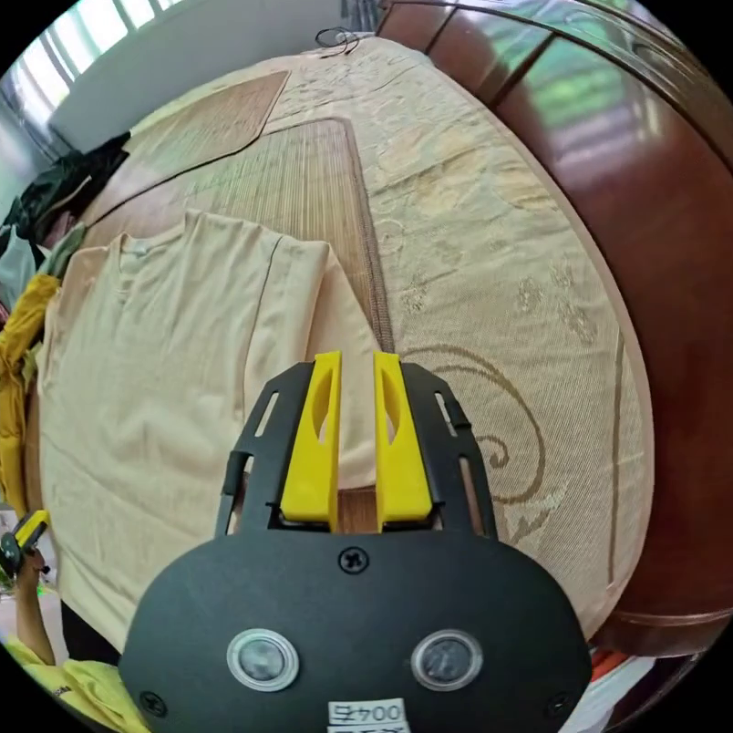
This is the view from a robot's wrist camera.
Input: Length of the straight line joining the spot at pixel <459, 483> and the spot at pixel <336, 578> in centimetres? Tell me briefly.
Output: Close to 4 centimeters.
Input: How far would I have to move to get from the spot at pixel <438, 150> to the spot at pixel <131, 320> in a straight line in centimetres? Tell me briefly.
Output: Around 45 centimeters, point to point.
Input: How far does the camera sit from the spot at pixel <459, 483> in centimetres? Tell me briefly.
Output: Roughly 7 centimeters.
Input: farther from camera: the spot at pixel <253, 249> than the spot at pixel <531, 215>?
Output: yes
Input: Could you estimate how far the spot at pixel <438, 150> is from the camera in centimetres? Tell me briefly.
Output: Looks like 23 centimeters.
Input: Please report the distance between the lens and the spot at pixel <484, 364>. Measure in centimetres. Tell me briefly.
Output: Around 18 centimeters.
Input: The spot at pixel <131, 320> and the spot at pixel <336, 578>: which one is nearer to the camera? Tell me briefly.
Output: Going with the spot at pixel <336, 578>.
